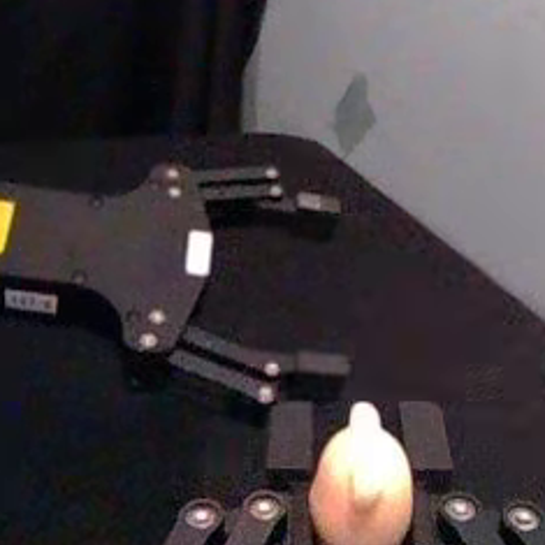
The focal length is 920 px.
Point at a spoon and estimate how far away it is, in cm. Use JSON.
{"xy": [360, 490], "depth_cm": 13.3}
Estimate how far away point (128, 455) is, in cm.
41.9
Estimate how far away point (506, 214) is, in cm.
62.5
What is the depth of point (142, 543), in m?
0.37
